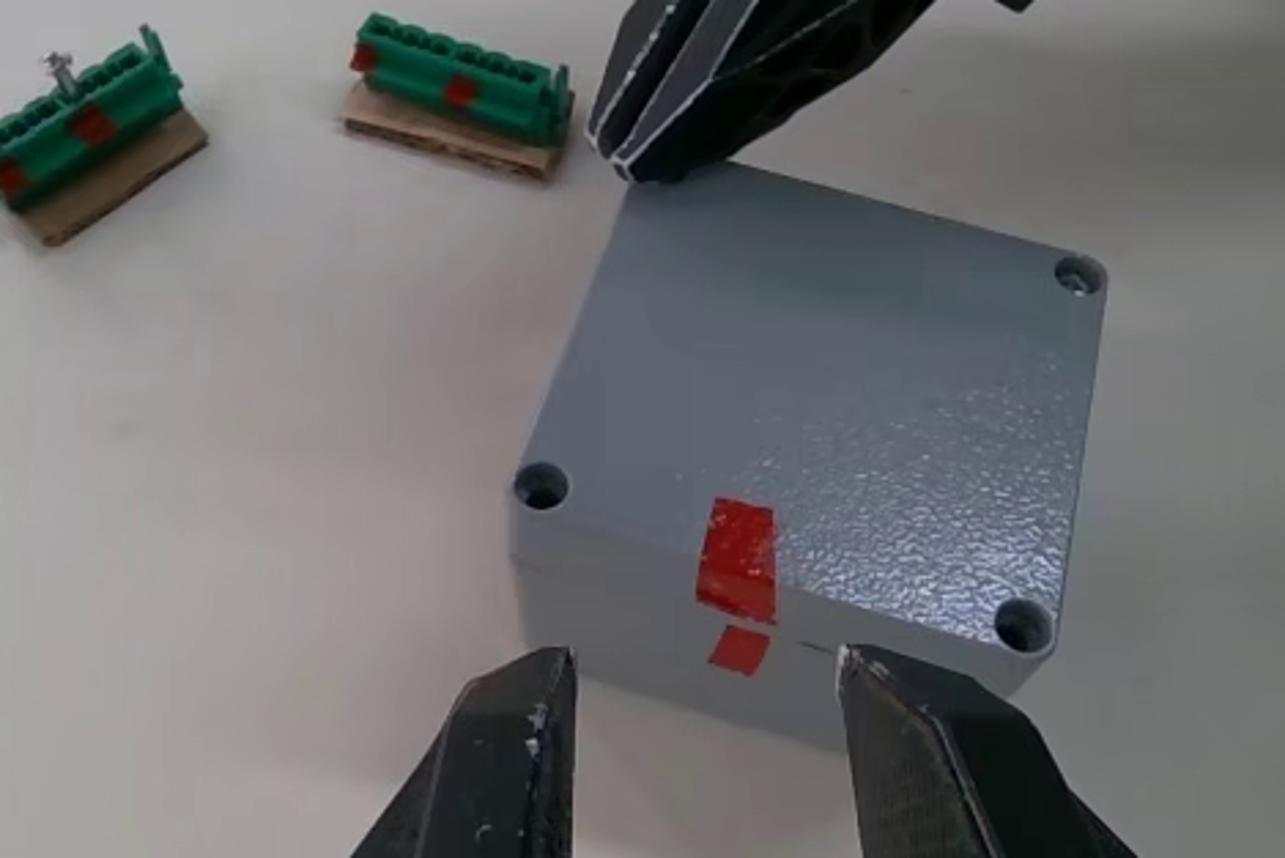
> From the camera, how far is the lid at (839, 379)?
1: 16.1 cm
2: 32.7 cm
1
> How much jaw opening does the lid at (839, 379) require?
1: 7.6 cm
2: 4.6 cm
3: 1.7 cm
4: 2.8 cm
1
